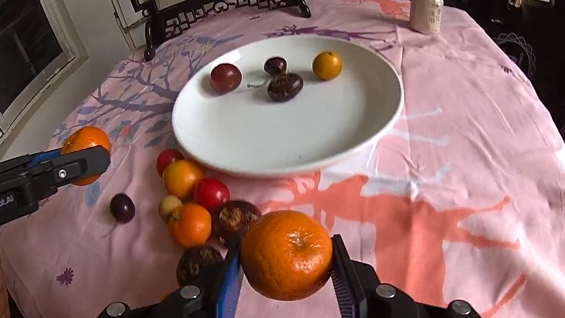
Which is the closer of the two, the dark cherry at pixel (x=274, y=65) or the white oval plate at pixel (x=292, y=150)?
The white oval plate
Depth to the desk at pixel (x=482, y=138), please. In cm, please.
About 22.2 centimetres
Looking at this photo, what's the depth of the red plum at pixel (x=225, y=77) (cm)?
About 29.5 centimetres
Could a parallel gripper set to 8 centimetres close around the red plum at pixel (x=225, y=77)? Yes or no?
Yes
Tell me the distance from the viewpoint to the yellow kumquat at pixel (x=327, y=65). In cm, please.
About 28.3 centimetres
